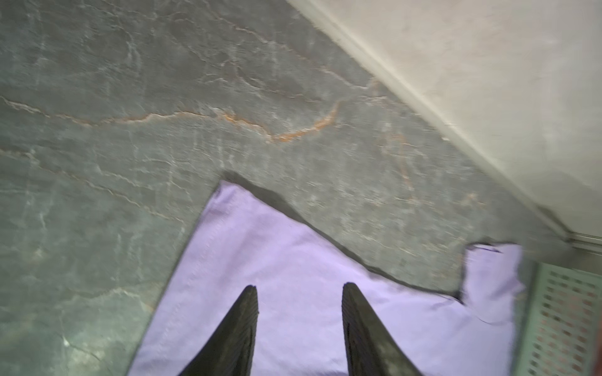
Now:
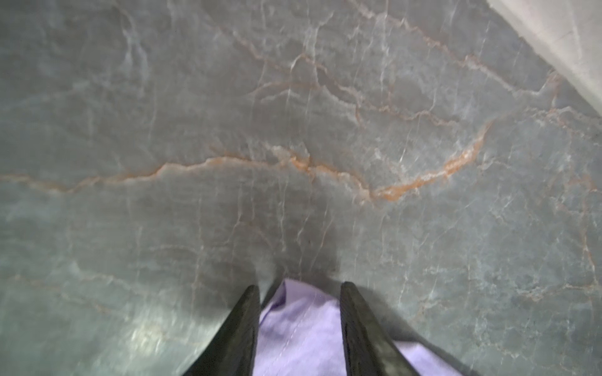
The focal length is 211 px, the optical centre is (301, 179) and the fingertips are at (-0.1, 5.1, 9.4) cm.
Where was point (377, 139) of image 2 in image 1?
[273, 107]
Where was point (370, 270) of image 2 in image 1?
[275, 181]
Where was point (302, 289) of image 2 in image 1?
[232, 186]
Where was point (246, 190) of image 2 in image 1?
[198, 131]
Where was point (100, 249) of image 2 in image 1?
[113, 159]
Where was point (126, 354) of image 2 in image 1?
[128, 221]
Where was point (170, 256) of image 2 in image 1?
[154, 165]
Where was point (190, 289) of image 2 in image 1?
[166, 185]
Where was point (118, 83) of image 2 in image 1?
[123, 69]
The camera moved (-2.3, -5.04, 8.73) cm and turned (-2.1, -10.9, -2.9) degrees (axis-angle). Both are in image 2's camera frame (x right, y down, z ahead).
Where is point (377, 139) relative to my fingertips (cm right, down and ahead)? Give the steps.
In image 1: (273, 107)
Lens distortion: small
With the camera's turn undone = (273, 107) rotated by (2.1, 10.9, 2.9) degrees = (317, 98)
Disparity in x = 317 - 377 = -60 px
Pixels from centre = 317 - 301 = 16 px
Depth = (focal length * move right - pixels from centre * move ahead) / disparity = (211 * (-2.3) - 16 * 8.73) / (-60) = (-485.3 - 139.68) / (-60) = -624.98 / (-60) = 10.4 cm
Right of the camera ≈ 3.8 cm
Down from the camera ≈ -1.8 cm
From the fingertips = (right, down, depth) - fingertips = (3.8, -1.8, 10.4) - (-0.1, 5.1, 9.4) = (3.9, -6.9, 1.0) cm
If I closed now, would that point be between the fingertips? no
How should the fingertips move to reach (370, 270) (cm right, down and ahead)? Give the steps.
In image 1: (275, 181)
Lens distortion: small
With the camera's turn undone = (275, 181) rotated by (2.1, 10.9, 2.9) degrees = (315, 173)
Disparity in y = 173 - 270 = -97 px
Pixels from centre = 173 - 179 = -6 px
Depth = (focal length * move down - pixels from centre * move ahead) / disparity = (211 * (-5.04) - (-6) * 8.73) / (-97) = (-1063.44 - (-52.38)) / (-97) = -1011.06 / (-97) = 10.4 cm
Right of the camera ≈ 3.4 cm
Down from the camera ≈ 4.2 cm
From the fingertips = (right, down, depth) - fingertips = (3.4, 4.2, 10.4) - (-0.1, 5.1, 9.4) = (3.5, -0.9, 1.0) cm
If I closed now, would that point be between the fingertips? maybe
